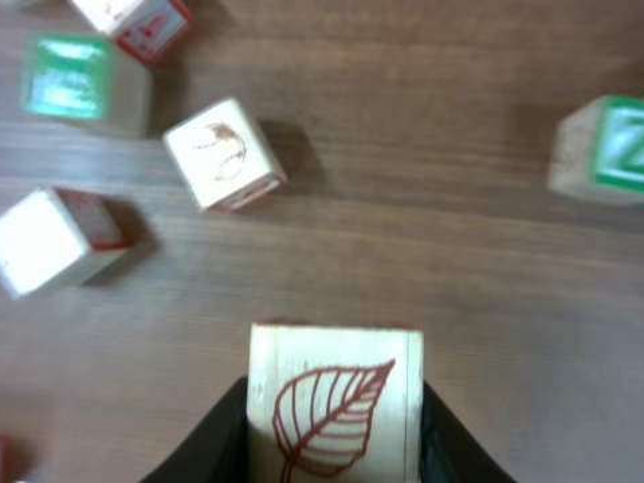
Tell me how far into the scene the point at (409, 255) sits, measured from the camera. No need to be exact.
Answer:
7 inches
Depth estimate for the point at (564, 269), please. No need to be exact.
Answer:
7 inches
The point at (204, 77) is less than 10 inches from camera, true? Yes or no?
Answer:
yes
What's the distance to the point at (69, 278) from the camera position? No need to be exact.
Answer:
7 inches
